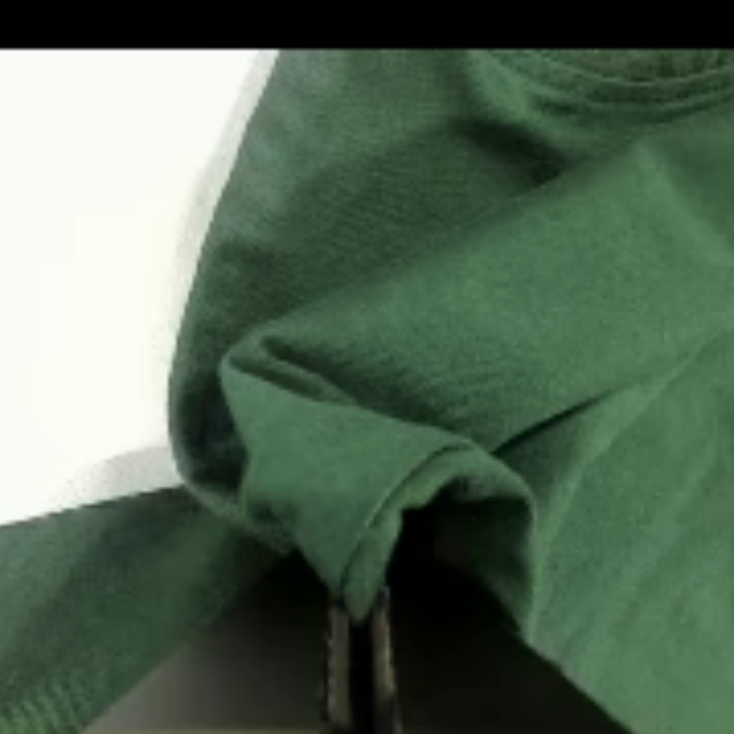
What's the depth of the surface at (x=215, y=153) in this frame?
0.180 m

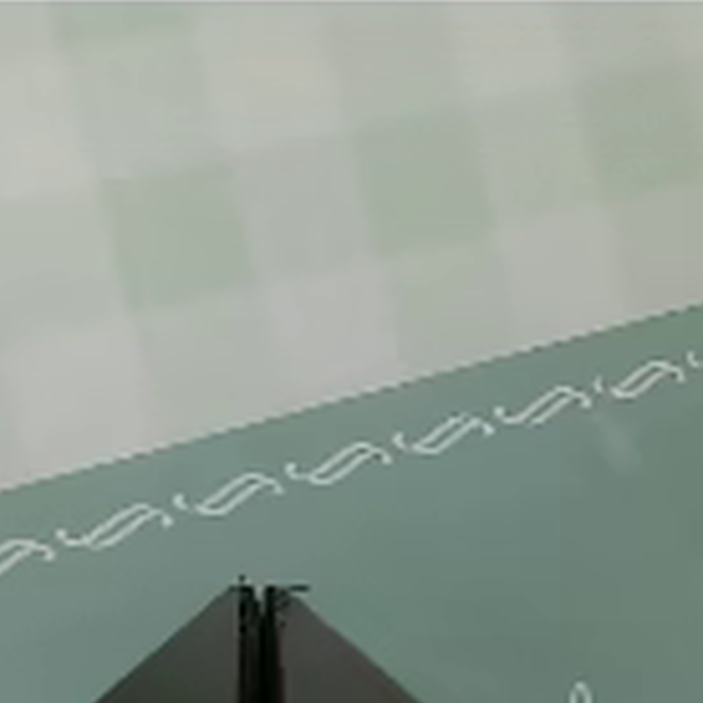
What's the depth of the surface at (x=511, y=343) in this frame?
0.389 m

